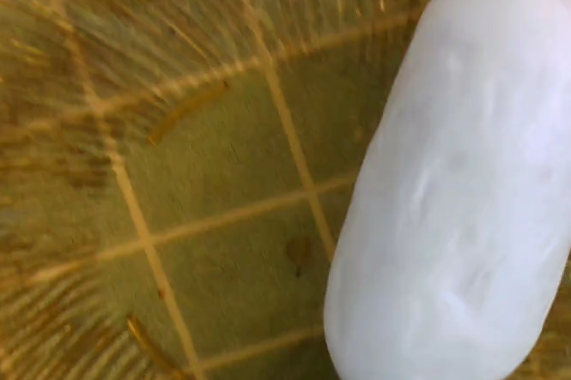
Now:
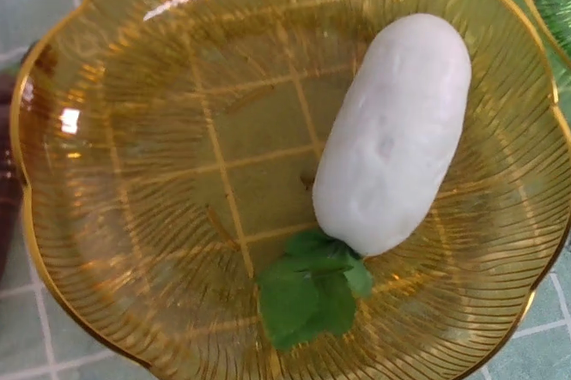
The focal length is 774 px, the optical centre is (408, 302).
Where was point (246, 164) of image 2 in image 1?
[189, 235]
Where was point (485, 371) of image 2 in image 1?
out of view
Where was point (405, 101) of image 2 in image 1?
[484, 184]
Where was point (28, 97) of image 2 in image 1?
out of view
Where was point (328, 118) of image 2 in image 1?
[329, 140]
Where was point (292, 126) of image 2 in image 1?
[267, 160]
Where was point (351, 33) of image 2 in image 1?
out of view
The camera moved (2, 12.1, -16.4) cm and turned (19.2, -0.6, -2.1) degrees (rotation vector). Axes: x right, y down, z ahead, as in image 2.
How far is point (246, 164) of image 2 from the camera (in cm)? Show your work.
Match in image 1: (189, 235)
Lens distortion: small
With the camera's turn undone = (189, 235) rotated by (-19.2, 0.6, 2.1) degrees = (190, 490)
Parallax in y = 490 - 164 = 326 px
Pixels from centre = 490 - 302 = 188 px
Depth = (focal length * move down - pixels from centre * move ahead) / parallax = (774 * 12.1 - 188 * (-16.4)) / 326 = (9365.4 - (-3083.2)) / 326 = 12448.6 / 326 = 38.2 cm
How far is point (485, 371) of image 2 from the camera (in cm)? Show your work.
Match in image 1: out of view, so can't triangulate
Depth by eye ~ 37.0 cm
